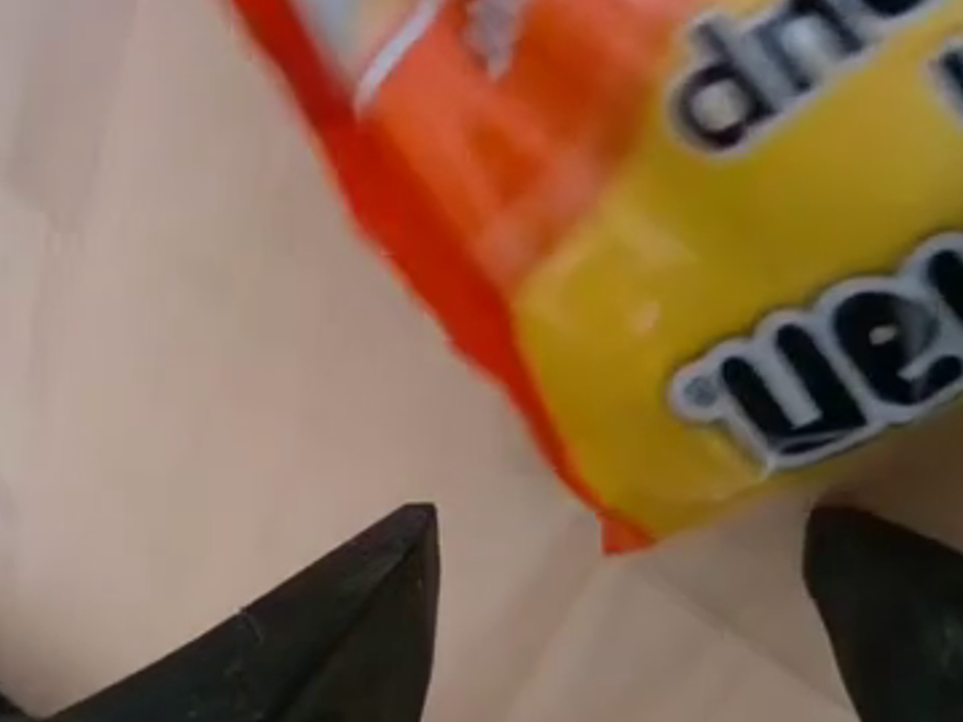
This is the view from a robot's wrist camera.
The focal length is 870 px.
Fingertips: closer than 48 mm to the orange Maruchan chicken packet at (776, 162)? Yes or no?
no
